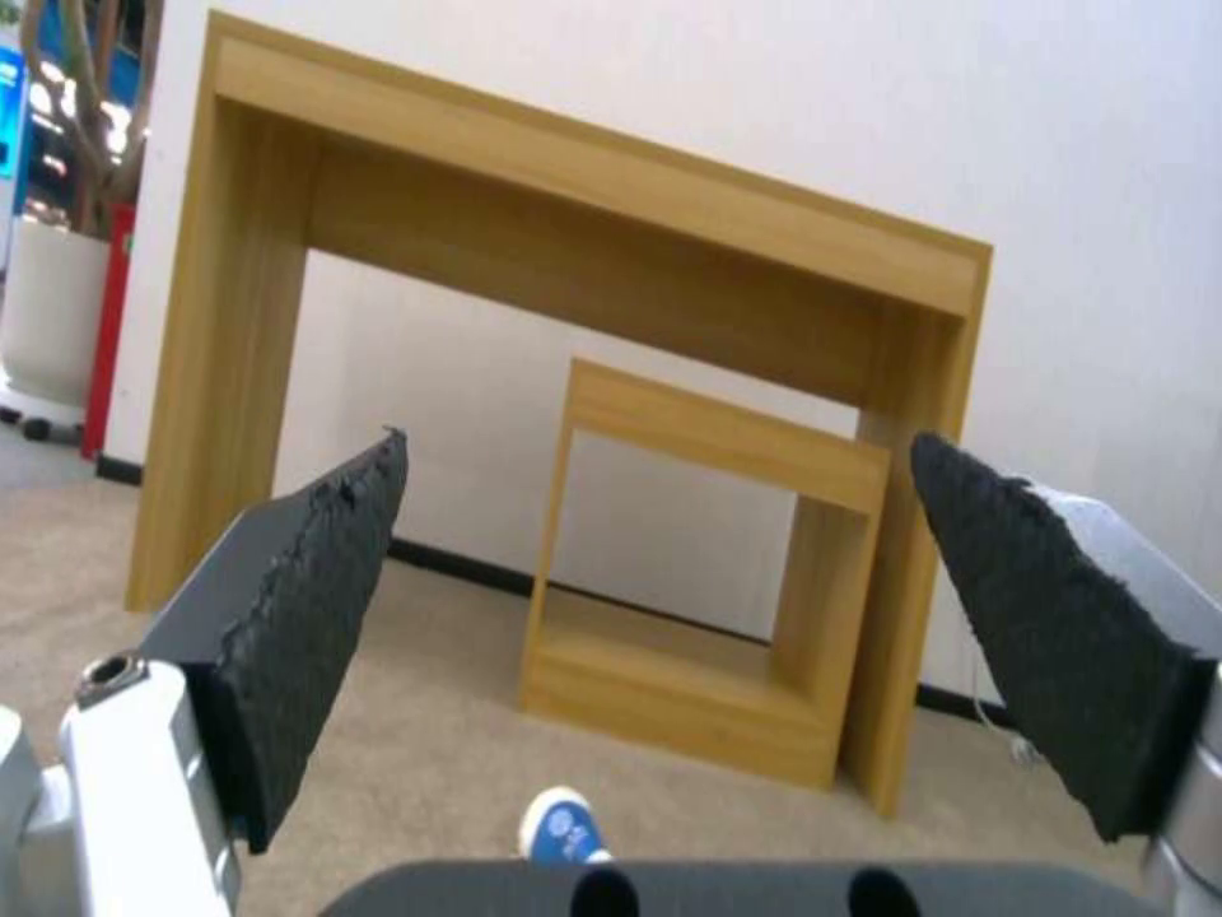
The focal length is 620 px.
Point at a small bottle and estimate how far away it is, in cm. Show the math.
Position in the image: (558, 832)
Opposite edges: (521, 825), (596, 825)
Apparent span = 596 − 521 = 75 px
Real span ≈ 9.4 cm
Depth = focal length × real span ÷ apparent span = 620 × 9.4 ÷ 75 = 77.7 cm
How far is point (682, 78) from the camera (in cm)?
172.5
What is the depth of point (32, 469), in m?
1.598
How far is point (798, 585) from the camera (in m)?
1.400
